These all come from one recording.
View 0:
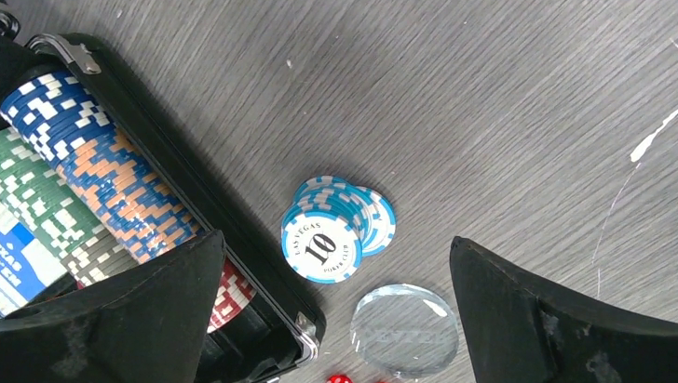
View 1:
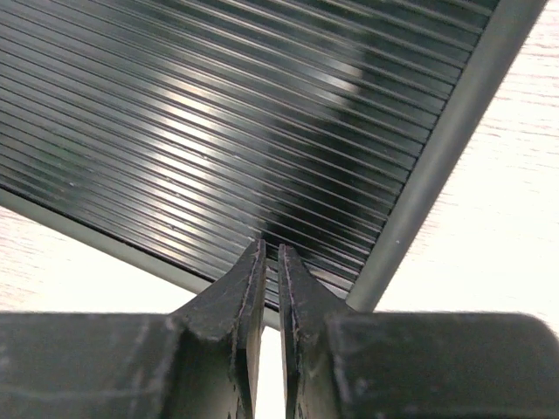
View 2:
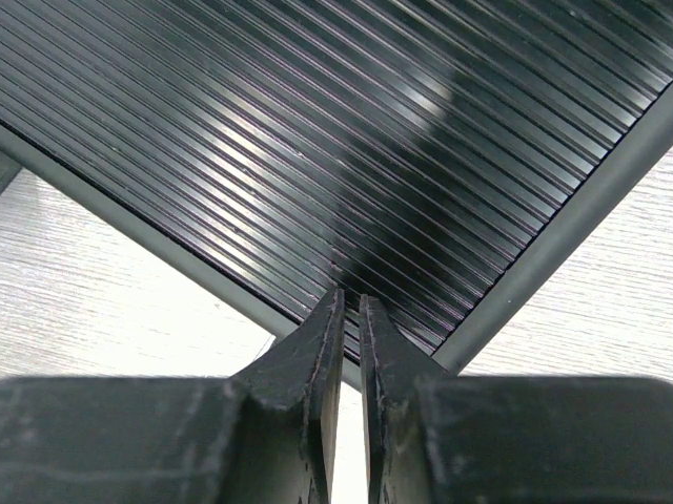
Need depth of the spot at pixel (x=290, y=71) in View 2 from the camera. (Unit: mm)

About 151 mm

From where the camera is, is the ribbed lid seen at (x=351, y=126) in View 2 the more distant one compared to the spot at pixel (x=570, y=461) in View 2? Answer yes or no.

Yes

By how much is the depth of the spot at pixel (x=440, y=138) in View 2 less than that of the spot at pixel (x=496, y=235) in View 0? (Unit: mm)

62 mm

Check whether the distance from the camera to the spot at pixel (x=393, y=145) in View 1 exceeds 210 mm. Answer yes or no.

No

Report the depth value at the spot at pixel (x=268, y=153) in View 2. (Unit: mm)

About 159 mm

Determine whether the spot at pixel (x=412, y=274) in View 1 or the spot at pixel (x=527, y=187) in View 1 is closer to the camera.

The spot at pixel (x=527, y=187) in View 1

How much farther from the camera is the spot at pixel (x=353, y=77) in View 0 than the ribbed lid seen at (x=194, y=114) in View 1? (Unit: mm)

31 mm

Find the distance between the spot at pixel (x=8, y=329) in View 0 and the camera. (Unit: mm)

About 59 mm

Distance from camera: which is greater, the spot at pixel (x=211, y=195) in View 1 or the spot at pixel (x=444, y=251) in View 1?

The spot at pixel (x=444, y=251) in View 1

